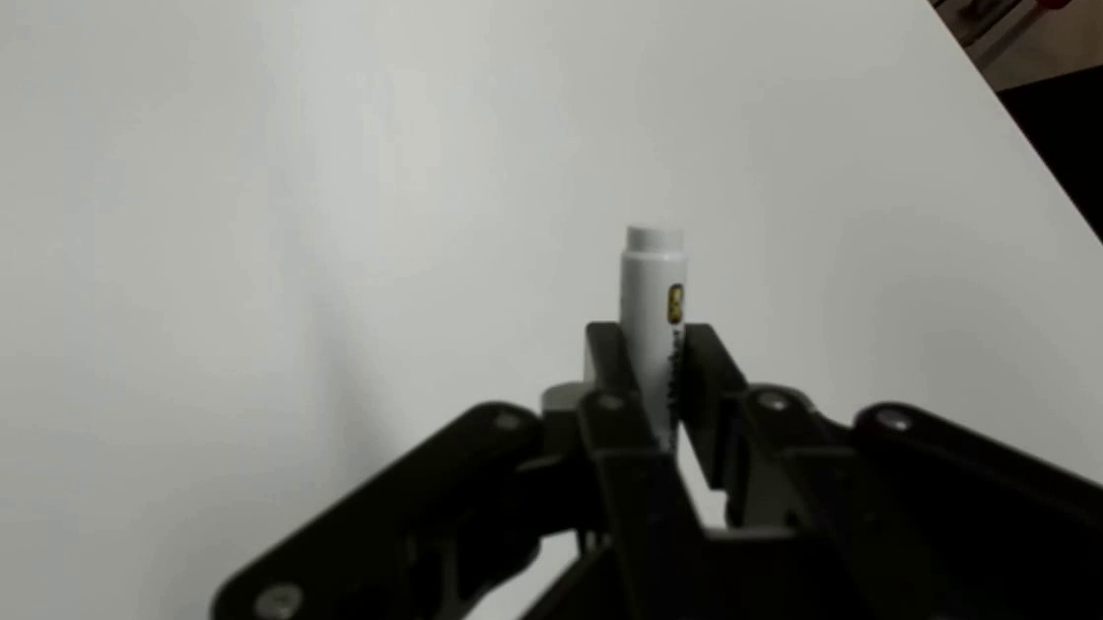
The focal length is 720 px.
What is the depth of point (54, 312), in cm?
28.6
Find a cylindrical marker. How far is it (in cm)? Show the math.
Location: (654, 258)
Endpoints: (623, 336), (683, 339)
Apparent size = sqrt((683 - 623)**2 + (339 - 336)**2) = 60 px
Real size ~ 1.3 cm
Depth = focal length * real size / apparent size = 720 * 1.3 / 60 = 15.6 cm
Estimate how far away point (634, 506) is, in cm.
9.3
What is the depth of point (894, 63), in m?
0.46
